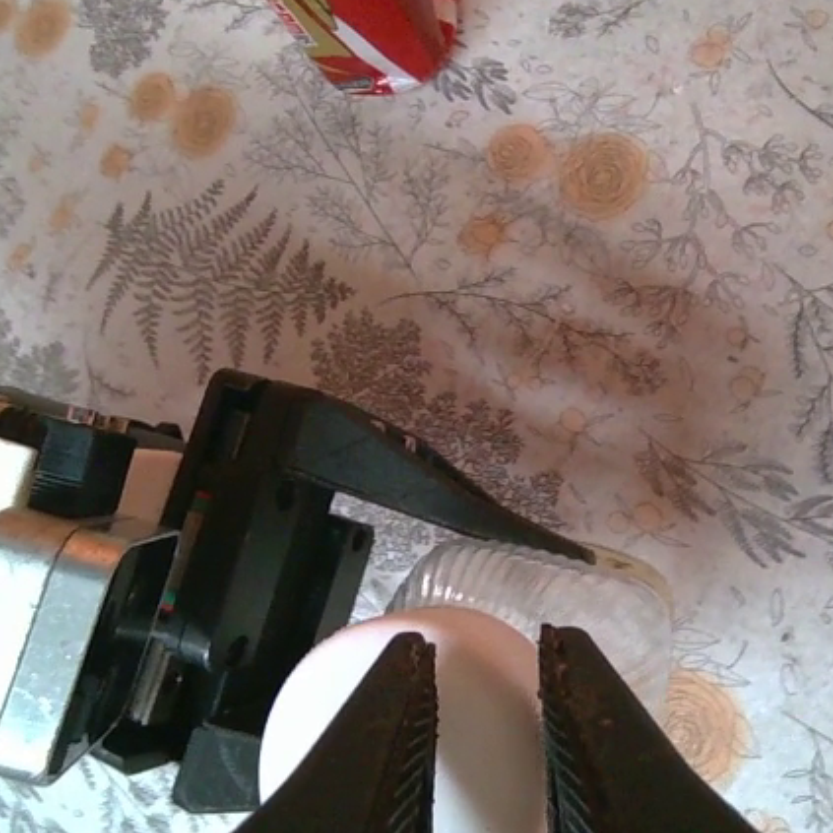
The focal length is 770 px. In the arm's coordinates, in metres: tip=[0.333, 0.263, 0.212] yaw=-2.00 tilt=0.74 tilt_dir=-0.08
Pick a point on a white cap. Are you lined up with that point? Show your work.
White cap: at (485, 721)
Going straight down, the gripper lands at: (502, 663)
Offset right in the image ≈ -0.002 m
Offset up in the image ≈ -0.006 m
Image right, in the arm's axes = (cos(yaw), sin(yaw)) = (cos(-2.00), sin(-2.00)) = (-0.416, -0.909)
Image up, in the arm's axes = (-sin(yaw), cos(yaw)) = (0.909, -0.416)
Move = offset right × image right + offset up × image up = -0.002 × (-0.416, -0.909) + (-0.006) × (0.909, -0.416) = (-0.005, 0.004) m
New position = tip + move = (0.333, 0.263) + (-0.005, 0.004) = (0.328, 0.267) m
Distance to move = √((-0.005)² + 0.004²) = 0.006 m
Lined up (within 0.02 m)? 0.006 < 0.02, so yes
